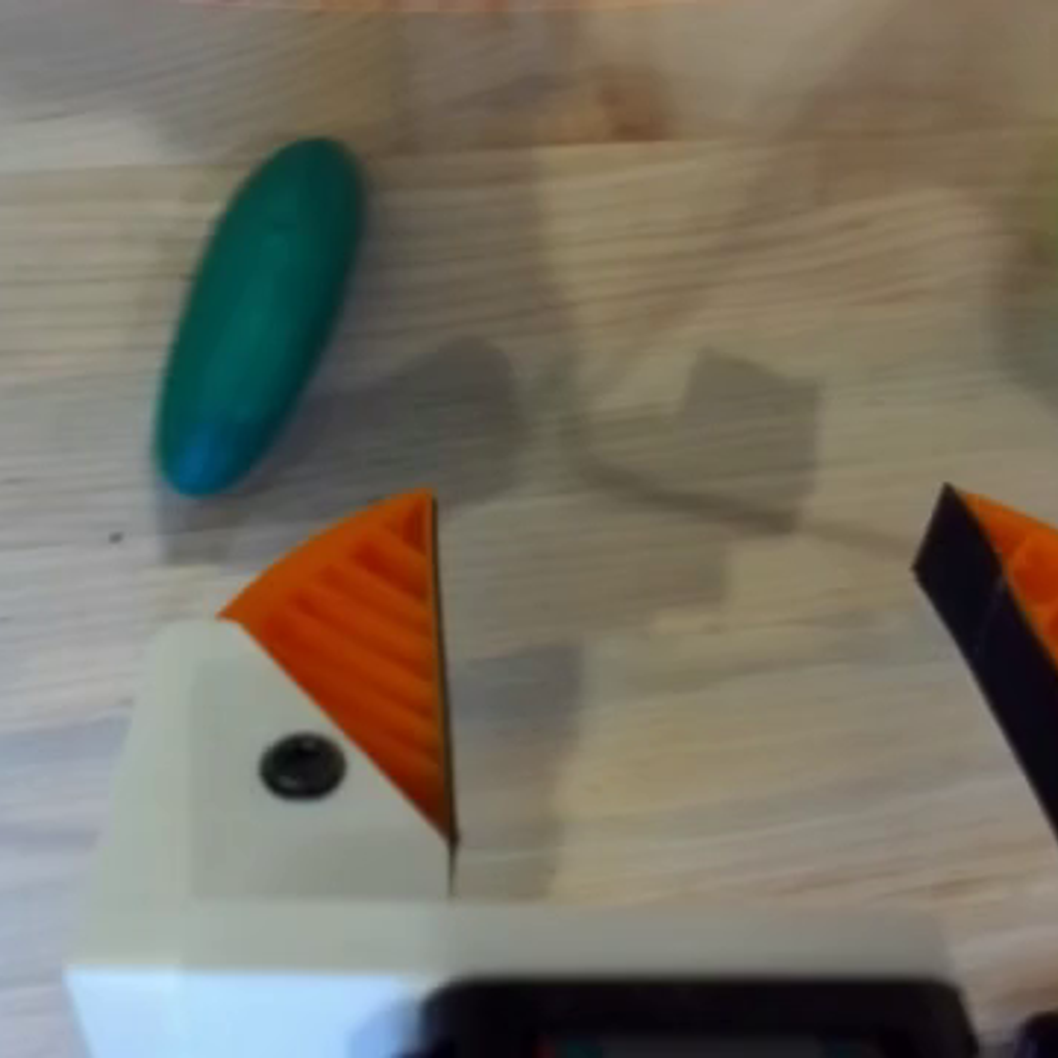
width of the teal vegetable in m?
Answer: 0.032
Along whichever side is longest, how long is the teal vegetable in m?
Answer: 0.085
